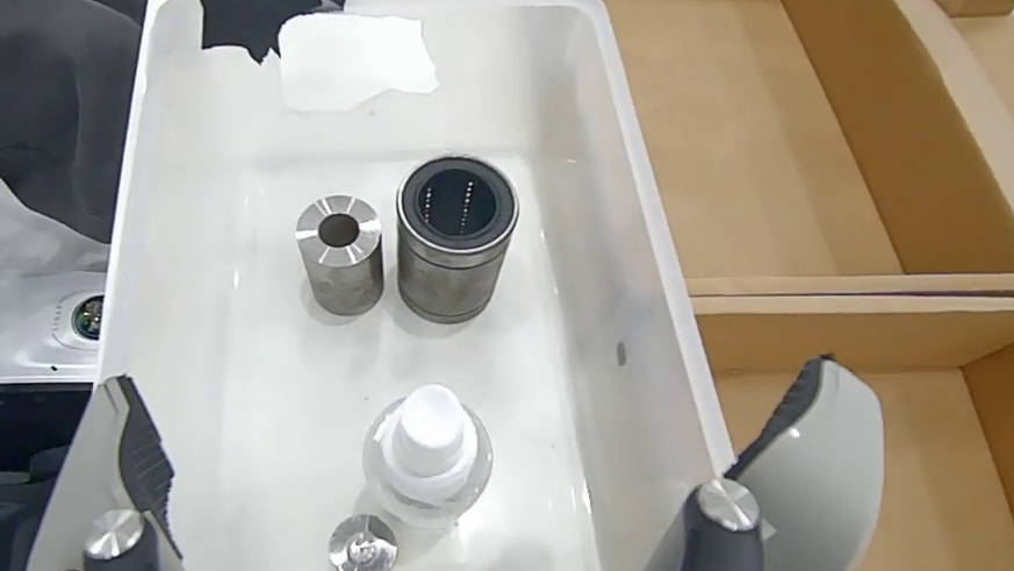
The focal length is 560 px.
Prompt: The length of the white paper scrap seen at (357,59) is what?
A. 7 cm
B. 5 cm
Response: A

Prompt: For my lab report, what is the width of the white paper scrap seen at (357,59)?
A. 4 cm
B. 3 cm
Response: A

Prompt: At what distance from the camera does the central bore seen at (339,232) appear?
A. 26 cm
B. 86 cm
C. 47 cm
D. 156 cm
Response: A

